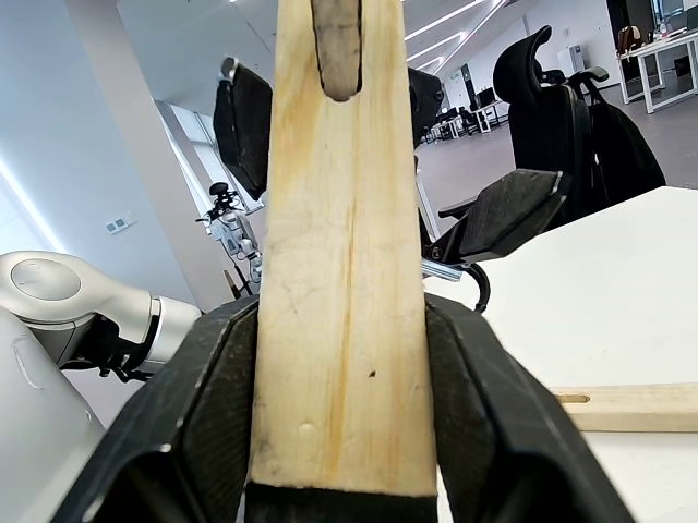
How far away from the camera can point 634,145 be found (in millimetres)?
808

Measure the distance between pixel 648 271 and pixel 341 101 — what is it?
0.509 metres

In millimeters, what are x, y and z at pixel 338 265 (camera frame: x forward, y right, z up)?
(84, -2, 4)

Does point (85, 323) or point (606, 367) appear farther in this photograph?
point (606, 367)

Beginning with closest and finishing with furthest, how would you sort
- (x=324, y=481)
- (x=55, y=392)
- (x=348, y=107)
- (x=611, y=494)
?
1. (x=611, y=494)
2. (x=324, y=481)
3. (x=348, y=107)
4. (x=55, y=392)

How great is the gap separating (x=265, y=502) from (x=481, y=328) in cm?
5.7

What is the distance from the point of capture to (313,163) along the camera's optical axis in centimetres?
9.3

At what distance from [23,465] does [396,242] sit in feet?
0.731

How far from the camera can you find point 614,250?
497mm

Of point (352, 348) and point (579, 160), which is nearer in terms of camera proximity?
point (352, 348)

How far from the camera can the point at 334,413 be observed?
0.241 feet

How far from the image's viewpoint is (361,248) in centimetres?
8.5

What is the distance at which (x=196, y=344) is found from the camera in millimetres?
66

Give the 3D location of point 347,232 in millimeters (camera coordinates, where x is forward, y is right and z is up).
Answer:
(87, 1, 13)

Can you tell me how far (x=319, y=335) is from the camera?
0.259 feet

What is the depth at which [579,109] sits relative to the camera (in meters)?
0.798

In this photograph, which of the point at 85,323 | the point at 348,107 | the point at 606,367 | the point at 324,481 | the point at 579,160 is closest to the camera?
the point at 324,481

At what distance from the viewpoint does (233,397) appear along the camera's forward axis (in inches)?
2.63

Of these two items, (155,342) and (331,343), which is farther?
(155,342)

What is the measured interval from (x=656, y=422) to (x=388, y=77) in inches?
12.71

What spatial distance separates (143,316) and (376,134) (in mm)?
267

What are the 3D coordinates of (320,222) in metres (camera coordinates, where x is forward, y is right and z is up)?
(0.088, -0.007, 0.016)

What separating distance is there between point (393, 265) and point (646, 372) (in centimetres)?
35.5
